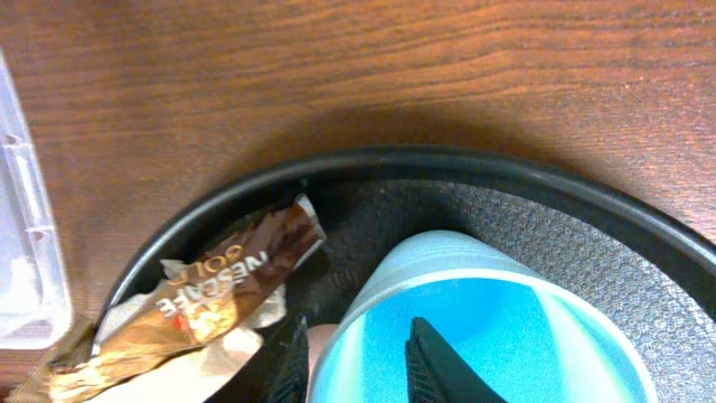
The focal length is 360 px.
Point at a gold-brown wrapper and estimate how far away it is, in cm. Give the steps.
Pixel: (203, 302)
Edges: (167, 282), (208, 341)
Span in the image = √((208 - 167)² + (341 - 282)²) = 72 px
True span ≈ 2.9 cm
Distance from the camera = focal length · true span / span in the image = 360 · 2.9 / 72 = 14.5 cm
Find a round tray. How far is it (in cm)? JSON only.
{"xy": [597, 241], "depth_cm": 14.7}
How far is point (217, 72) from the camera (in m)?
0.172
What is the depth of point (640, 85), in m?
0.139
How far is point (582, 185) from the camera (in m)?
0.131
